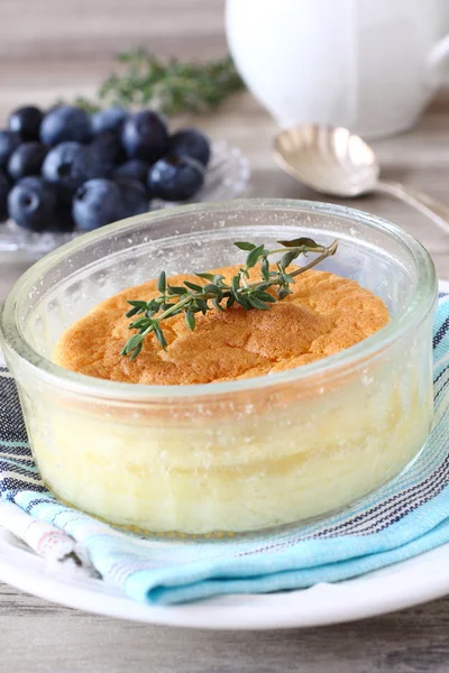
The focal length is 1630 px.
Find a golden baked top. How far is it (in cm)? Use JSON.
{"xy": [225, 333], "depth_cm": 36.2}
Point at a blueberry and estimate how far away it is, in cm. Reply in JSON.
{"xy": [71, 167], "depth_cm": 53.6}
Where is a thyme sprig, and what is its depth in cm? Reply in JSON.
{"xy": [222, 289], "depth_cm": 36.8}
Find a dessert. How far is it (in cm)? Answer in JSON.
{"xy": [263, 431], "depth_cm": 33.1}
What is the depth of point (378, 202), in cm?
55.6
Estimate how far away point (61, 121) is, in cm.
55.8
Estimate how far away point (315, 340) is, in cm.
36.1
